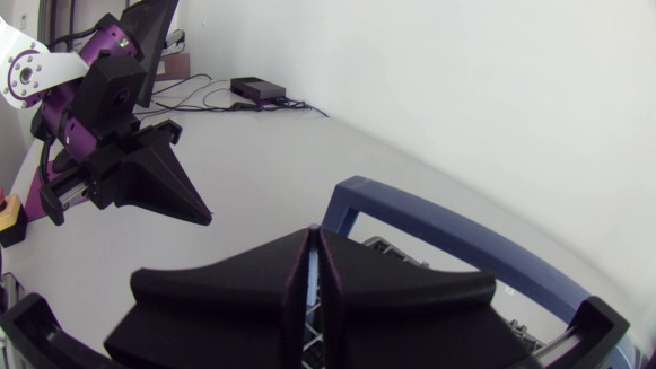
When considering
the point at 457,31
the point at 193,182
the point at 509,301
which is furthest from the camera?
the point at 457,31

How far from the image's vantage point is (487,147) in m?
0.533

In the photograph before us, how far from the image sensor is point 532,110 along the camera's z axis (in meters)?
0.424

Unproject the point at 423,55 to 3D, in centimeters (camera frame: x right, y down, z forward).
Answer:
(25.0, -32.5, 56.6)

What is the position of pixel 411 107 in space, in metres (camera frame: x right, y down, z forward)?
(0.227, -0.203, 0.644)

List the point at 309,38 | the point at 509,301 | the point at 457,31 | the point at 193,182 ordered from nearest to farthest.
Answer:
the point at 509,301
the point at 193,182
the point at 457,31
the point at 309,38

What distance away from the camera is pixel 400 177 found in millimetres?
570

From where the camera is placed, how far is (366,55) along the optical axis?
26.78 inches

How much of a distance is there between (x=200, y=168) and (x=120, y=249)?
0.244 meters

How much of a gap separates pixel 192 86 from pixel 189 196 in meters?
1.078

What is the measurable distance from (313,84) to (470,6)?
58.3 cm

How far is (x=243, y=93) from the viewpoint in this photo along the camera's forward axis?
0.898m

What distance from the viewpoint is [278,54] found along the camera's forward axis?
926 millimetres

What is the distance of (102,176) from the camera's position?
0.121 metres

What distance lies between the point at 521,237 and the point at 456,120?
0.324 m

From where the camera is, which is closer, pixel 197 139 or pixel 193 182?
pixel 193 182

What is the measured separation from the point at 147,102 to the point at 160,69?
52.45 inches

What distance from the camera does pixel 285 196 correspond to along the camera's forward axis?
0.443 m

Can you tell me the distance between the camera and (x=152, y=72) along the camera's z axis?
53.2 cm

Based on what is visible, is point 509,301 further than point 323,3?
No

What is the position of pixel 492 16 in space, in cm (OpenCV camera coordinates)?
(38.8, -37.6, 40.4)

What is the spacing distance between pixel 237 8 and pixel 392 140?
3.410ft

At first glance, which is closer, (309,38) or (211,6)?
(309,38)
